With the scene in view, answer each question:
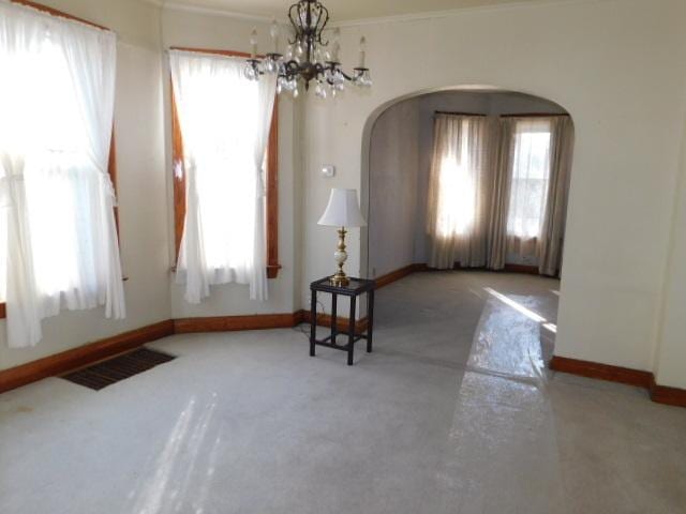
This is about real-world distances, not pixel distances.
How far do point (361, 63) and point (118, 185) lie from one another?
2.29 meters

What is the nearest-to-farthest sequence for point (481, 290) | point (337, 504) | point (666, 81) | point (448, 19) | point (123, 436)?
point (337, 504), point (123, 436), point (666, 81), point (448, 19), point (481, 290)

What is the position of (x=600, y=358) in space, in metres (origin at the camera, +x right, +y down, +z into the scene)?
(1.95, 0.77, 3.72)

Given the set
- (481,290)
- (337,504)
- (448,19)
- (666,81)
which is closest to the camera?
(337,504)

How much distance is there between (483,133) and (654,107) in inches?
168

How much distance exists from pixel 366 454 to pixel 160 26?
3.67 metres

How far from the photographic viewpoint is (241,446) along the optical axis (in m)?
2.69

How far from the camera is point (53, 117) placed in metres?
3.32

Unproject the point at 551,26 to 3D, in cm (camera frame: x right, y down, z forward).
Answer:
(154, -170, 362)

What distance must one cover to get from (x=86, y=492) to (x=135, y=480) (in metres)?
0.21

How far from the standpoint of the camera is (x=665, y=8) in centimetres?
328

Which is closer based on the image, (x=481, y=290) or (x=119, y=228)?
(x=119, y=228)

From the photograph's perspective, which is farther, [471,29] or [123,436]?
[471,29]

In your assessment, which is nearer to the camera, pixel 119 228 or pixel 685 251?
pixel 685 251

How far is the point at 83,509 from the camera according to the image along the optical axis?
2.16 m

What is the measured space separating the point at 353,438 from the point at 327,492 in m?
0.50

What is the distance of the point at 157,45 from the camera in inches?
160

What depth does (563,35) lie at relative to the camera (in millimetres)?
3596

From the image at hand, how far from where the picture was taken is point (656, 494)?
237 centimetres

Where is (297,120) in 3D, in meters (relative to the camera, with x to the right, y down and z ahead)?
(-0.42, -1.27, 4.58)

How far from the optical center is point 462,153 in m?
7.56

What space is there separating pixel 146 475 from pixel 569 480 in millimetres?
2096

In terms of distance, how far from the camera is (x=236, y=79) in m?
4.21
